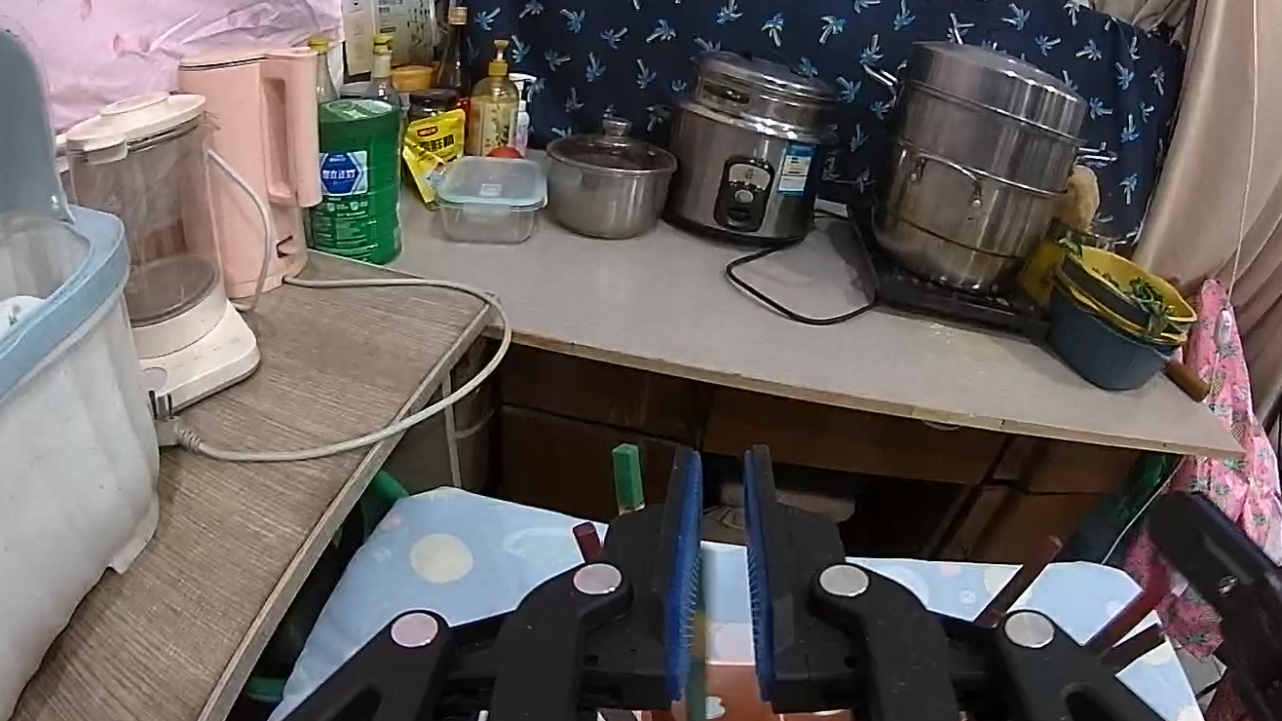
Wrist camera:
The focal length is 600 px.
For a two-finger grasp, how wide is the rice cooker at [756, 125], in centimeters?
22.6cm

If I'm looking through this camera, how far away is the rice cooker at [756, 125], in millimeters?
796mm

